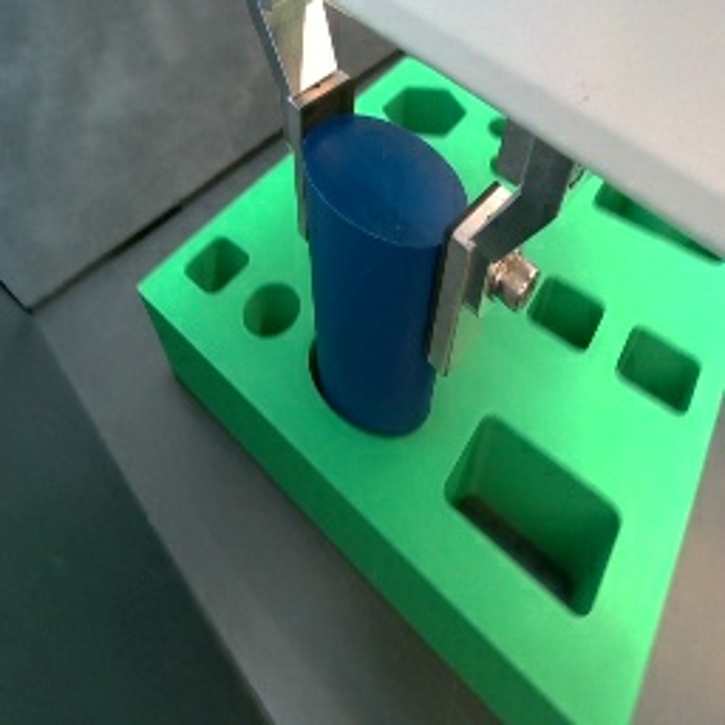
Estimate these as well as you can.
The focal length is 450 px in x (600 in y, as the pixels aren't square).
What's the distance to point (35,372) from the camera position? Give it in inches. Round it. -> 10in
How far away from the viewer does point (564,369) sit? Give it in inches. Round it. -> 7in
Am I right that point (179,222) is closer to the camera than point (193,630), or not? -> no
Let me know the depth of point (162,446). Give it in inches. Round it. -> 9in
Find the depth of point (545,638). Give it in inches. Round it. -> 5in
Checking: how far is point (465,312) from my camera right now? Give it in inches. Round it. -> 5in
